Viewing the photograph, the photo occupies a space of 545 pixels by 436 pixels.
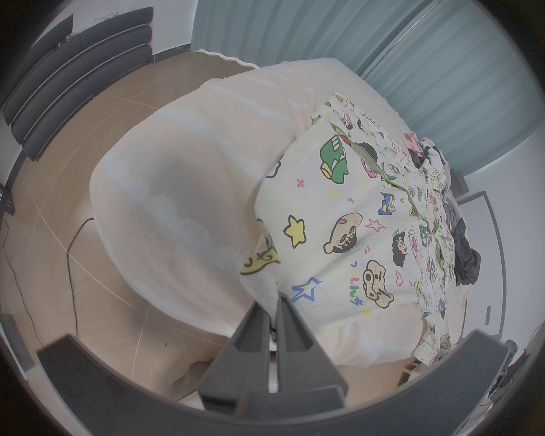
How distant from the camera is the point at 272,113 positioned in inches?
6.20

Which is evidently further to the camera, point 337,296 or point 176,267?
point 337,296

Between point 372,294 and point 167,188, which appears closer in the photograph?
point 167,188

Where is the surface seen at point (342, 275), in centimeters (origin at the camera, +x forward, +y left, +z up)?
(11.2, -6.0, -4.9)

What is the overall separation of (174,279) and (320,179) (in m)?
0.142

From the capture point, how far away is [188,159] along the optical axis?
0.103 metres

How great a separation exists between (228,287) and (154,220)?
0.068m

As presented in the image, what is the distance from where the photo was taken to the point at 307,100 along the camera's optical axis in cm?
20.9

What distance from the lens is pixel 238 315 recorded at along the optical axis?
0.294ft

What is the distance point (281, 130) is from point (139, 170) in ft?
0.468

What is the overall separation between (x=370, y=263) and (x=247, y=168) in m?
0.148

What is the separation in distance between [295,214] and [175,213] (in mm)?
87

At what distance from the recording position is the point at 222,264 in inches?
3.60

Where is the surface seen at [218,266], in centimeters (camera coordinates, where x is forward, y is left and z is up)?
(9.0, 3.5, -3.2)

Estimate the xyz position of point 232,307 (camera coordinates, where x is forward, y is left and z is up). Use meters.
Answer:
(0.089, 0.027, -0.061)

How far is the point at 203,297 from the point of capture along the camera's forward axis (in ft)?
0.282

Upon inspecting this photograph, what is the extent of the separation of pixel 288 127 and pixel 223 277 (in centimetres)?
16.7

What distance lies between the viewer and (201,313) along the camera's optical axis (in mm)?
88

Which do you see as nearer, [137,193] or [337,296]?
[137,193]

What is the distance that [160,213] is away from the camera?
0.086m

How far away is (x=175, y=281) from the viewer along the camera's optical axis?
83 millimetres
